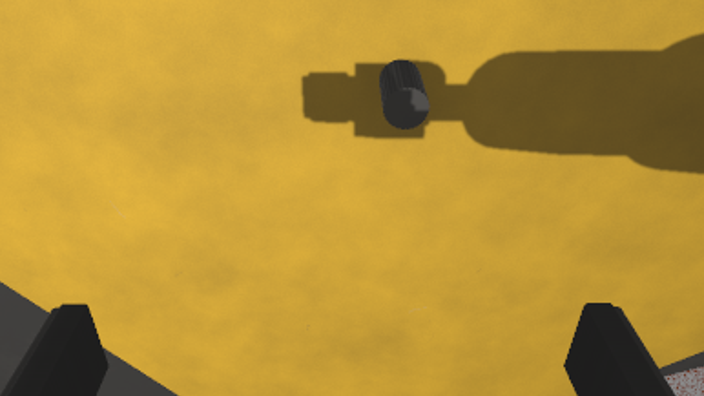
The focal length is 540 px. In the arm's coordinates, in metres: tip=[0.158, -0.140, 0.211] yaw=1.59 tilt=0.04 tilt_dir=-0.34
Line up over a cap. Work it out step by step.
Cap: pixel (403, 95)
Going straight down, the gripper lands at: (339, 81)
Offset right in the picture ≈ 0.026 m
Offset up in the picture ≈ 0.006 m (as if seen from straight overhead; perspective puts the point's pixel below the landing spot)
Picture right, in the arm's axes = (cos(yaw), sin(yaw)) = (cos(1.59), sin(1.59)) = (-0.019, 1.000)
Picture up, in the arm's axes = (-sin(yaw), cos(yaw)) = (-1.000, -0.019)
Move = offset right × picture right + offset up × picture up = 0.026 × (-0.019, 1.000) + 0.006 × (-1.000, -0.019) = (-0.006, 0.026) m
Goal = tip + move = (0.158, -0.140) + (-0.006, 0.026) = (0.152, -0.114) m
Distance to move = √((-0.006)² + 0.026²) = 0.027 m
Lined up already (within 0.02 m)? 0.027 ≥ 0.02, so no
